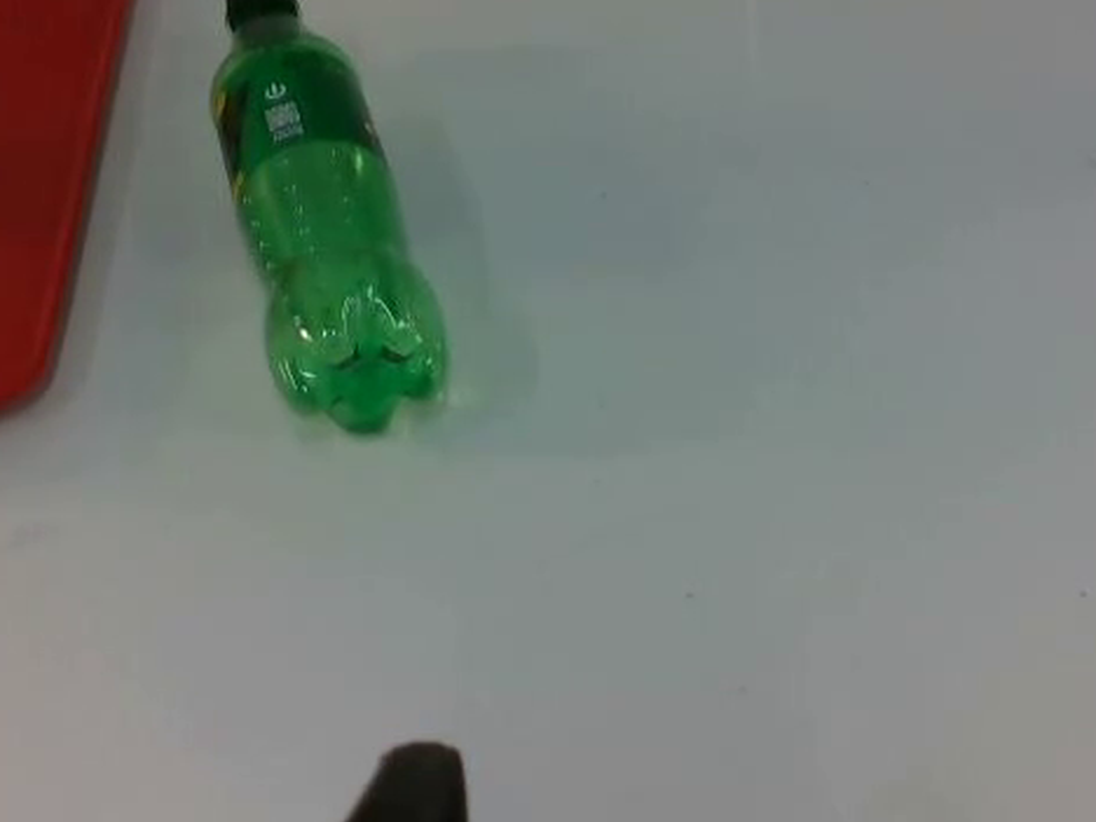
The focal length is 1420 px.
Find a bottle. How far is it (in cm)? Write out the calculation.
Pixel: (357, 345)
Edges: (243, 224), (390, 175)
Size in the image = √((390 − 243)² + (224 − 175)²) = 155 px
Actual size ≈ 5.6 cm
Distance = focal length × actual size / size in the image = 1420 × 5.6 / 155 = 51.3 cm
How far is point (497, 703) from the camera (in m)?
0.435
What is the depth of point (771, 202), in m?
0.580
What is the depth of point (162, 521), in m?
0.481
